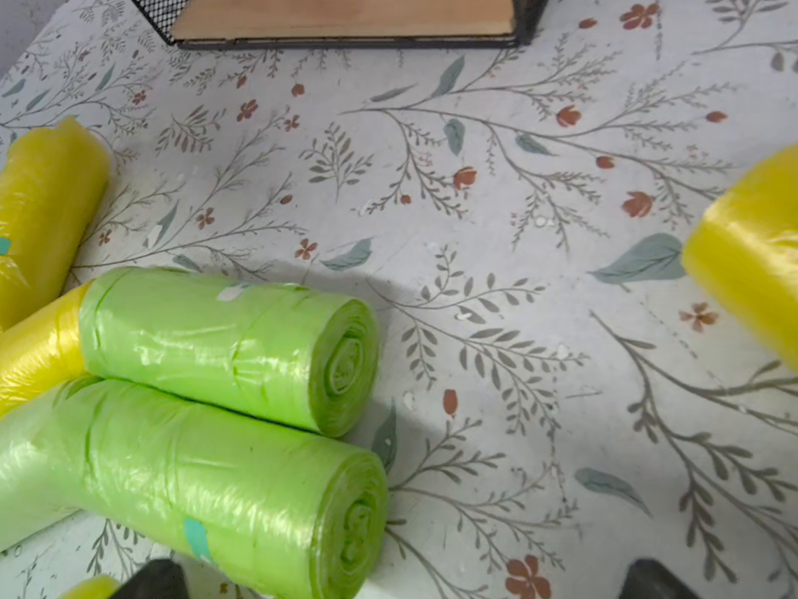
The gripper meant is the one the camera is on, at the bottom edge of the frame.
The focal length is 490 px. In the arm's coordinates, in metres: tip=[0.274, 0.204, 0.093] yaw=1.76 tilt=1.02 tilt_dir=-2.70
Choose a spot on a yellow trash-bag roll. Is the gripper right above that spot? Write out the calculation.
Yellow trash-bag roll: pixel (8, 277)
Going straight down, the gripper lands at: (498, 597)
Error right in the image ≈ -0.261 m
Error up in the image ≈ 0.150 m
Image right, in the arm's axes = (cos(yaw), sin(yaw)) = (cos(1.76), sin(1.76)) = (-0.188, 0.982)
Image up, in the arm's axes = (-sin(yaw), cos(yaw)) = (-0.982, -0.188)
Move = error right * image right + error up * image up = -0.261 * (-0.188, 0.982) + 0.150 * (-0.982, -0.188) = (-0.098, -0.285) m
Target = tip + move = (0.274, 0.204) + (-0.098, -0.285) = (0.176, -0.081) m
Length of the move = sqrt((-0.098)^2 + (-0.285)^2) = 0.301 m
Lined up (within 0.02 m)? 0.301 >= 0.02, so no
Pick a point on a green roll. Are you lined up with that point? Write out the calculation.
Green roll: pixel (268, 350)
Going straight down, the gripper lands at: (498, 597)
Error right in the image ≈ -0.065 m
Error up in the image ≈ 0.071 m
Image right, in the arm's axes = (cos(yaw), sin(yaw)) = (cos(1.76), sin(1.76)) = (-0.188, 0.982)
Image up, in the arm's axes = (-sin(yaw), cos(yaw)) = (-0.982, -0.188)
Move = error right * image right + error up * image up = -0.065 * (-0.188, 0.982) + 0.071 * (-0.982, -0.188) = (-0.058, -0.077) m
Target = tip + move = (0.274, 0.204) + (-0.058, -0.077) = (0.216, 0.127) m
Length of the move = sqrt((-0.058)^2 + (-0.077)^2) = 0.096 m
Lined up (within 0.02 m)? 0.096 >= 0.02, so no
